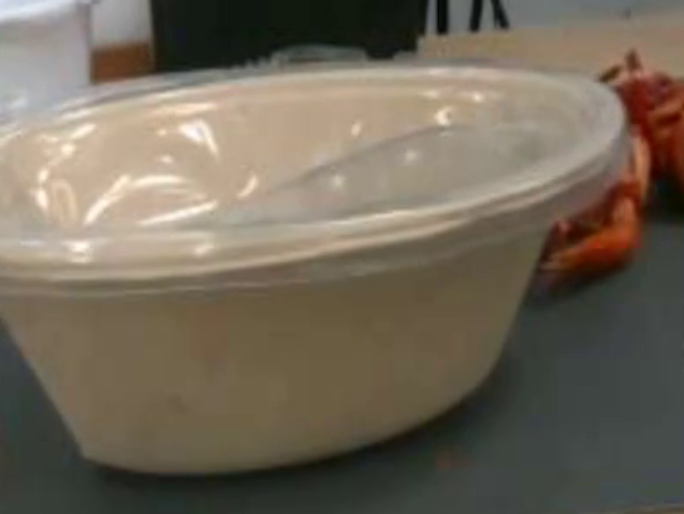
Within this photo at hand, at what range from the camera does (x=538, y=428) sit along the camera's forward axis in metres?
0.246

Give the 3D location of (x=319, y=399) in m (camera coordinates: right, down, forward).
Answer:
(-0.006, 0.027, 0.211)

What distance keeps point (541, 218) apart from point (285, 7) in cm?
51.6

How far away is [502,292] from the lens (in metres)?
0.226

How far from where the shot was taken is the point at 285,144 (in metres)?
0.298

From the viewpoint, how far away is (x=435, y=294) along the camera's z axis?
206mm

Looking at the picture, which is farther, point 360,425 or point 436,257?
point 360,425

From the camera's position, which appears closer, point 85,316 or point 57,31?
point 85,316

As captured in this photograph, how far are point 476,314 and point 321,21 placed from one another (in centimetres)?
50.5

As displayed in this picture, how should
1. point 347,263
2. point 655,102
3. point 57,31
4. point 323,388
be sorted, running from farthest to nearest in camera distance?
point 655,102 → point 57,31 → point 323,388 → point 347,263

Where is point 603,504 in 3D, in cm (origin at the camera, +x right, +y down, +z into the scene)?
(6.5, 4.7, 21.7)

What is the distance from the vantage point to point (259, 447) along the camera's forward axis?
21.7 centimetres

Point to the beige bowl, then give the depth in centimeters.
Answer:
(269, 280), 17.2 centimeters

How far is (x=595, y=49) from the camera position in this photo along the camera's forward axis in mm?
727

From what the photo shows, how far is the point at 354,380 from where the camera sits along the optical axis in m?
0.211

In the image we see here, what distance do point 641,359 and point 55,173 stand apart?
0.637ft

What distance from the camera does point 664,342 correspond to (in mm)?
287

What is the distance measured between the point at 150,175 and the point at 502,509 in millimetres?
142
